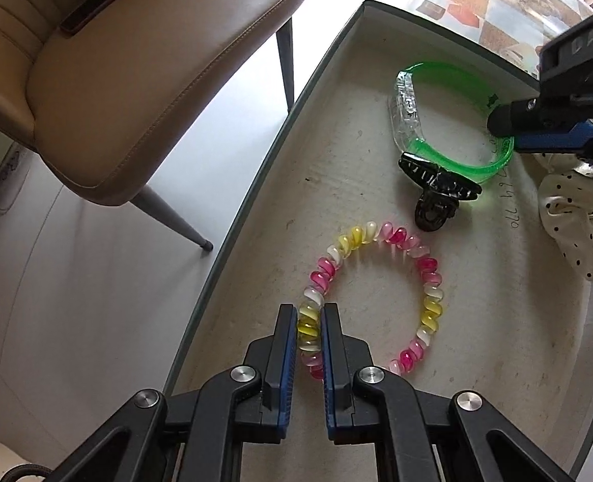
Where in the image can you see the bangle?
(439,71)

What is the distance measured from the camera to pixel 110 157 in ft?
0.966

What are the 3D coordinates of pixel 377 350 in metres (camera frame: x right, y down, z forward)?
(0.035, 0.048, 0.128)

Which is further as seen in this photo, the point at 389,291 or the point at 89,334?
the point at 89,334

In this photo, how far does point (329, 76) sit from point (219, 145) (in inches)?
26.68

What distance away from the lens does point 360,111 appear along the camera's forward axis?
15.4 centimetres

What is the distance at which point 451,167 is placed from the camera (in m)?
0.132

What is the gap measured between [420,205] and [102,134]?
342mm

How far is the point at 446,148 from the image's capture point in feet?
0.488

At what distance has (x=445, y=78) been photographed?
0.154m

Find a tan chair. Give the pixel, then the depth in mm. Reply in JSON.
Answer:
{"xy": [104, 37], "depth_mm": 336}

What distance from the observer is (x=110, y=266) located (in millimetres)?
712

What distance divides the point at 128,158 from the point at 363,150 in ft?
0.883

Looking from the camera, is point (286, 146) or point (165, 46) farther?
point (165, 46)

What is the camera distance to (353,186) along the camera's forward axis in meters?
0.146

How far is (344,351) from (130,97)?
365 millimetres

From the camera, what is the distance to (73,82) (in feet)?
1.051

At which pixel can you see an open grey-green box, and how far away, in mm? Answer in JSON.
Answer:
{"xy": [273, 224], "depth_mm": 142}

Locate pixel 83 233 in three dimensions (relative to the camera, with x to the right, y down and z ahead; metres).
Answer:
(-0.594, -0.017, 0.731)

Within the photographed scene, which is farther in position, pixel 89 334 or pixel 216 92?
pixel 89 334
